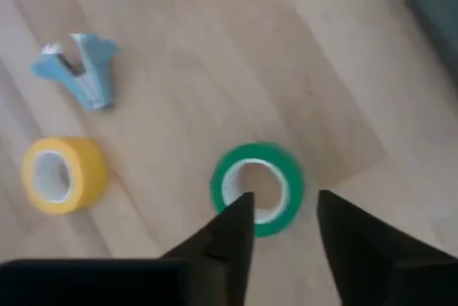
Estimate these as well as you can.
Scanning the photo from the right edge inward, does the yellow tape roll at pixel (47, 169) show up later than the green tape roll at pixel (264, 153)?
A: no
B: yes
B
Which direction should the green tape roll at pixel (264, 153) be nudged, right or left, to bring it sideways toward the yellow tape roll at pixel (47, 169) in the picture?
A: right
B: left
B
